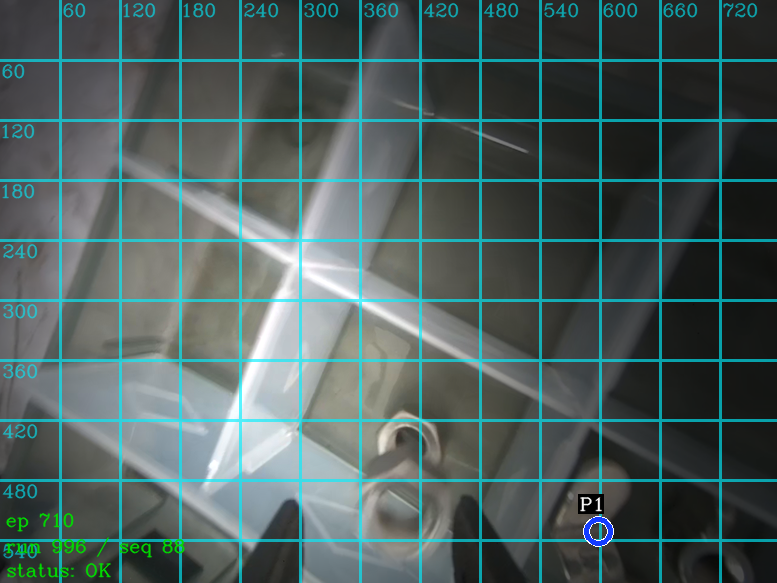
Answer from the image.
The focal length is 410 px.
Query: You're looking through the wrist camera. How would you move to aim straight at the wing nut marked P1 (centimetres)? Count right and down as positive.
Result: 6.3, 2.4
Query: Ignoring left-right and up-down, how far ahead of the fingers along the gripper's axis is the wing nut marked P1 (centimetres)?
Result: 1.5
